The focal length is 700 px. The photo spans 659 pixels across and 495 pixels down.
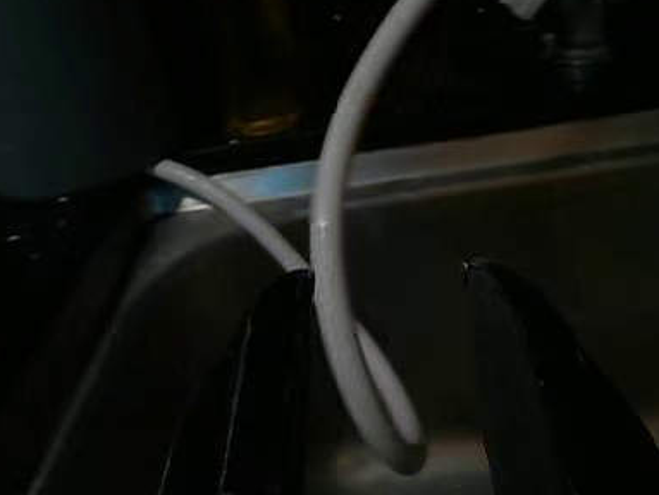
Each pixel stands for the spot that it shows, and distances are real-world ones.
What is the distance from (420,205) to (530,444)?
0.31 meters

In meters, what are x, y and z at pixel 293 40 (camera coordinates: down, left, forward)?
(-0.122, 0.022, 0.399)

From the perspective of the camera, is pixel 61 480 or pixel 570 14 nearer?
pixel 61 480

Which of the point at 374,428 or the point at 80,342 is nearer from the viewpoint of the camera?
the point at 374,428

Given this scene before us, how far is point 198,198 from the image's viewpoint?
39.6 cm

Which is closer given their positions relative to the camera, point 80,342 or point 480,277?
point 480,277

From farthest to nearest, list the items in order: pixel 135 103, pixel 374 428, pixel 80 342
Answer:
pixel 135 103
pixel 80 342
pixel 374 428

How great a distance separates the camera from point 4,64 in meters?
0.34

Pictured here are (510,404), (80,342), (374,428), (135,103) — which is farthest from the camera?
(135,103)

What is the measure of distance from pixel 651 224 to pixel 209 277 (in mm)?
246

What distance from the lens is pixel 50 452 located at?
271 millimetres

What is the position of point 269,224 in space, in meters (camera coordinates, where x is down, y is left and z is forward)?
(-0.014, 0.033, 0.381)

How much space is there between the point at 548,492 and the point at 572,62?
1.239 feet

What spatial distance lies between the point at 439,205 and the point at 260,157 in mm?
107

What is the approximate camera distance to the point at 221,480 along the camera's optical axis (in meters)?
0.07

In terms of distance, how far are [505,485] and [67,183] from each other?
333mm

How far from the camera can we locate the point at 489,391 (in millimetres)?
99

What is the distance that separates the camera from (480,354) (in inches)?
4.15

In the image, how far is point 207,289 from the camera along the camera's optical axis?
1.243 ft

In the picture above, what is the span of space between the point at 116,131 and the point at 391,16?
0.18 metres

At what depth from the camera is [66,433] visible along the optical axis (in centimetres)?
28.0

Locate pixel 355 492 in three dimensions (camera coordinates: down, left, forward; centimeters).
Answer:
(15.3, -1.6, 45.2)

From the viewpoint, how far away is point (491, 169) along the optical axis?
0.38m
